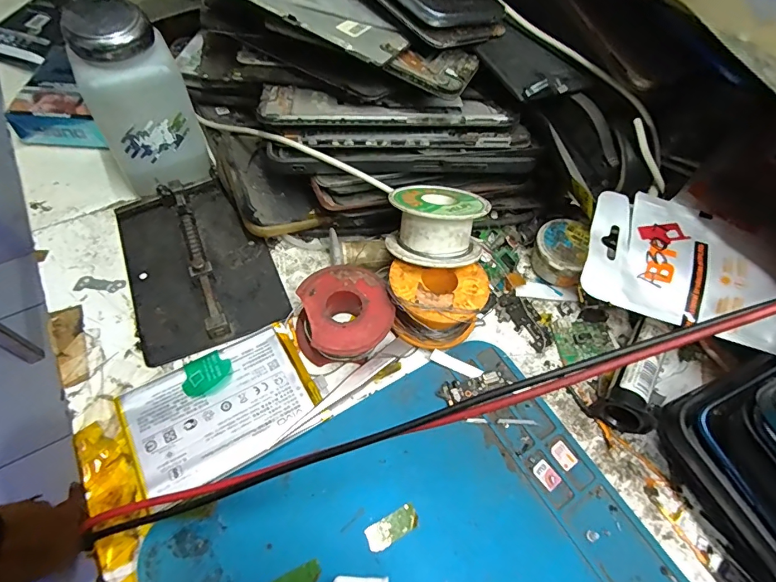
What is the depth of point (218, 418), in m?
0.211
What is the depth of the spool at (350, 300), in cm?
23.5
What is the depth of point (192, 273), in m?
0.252
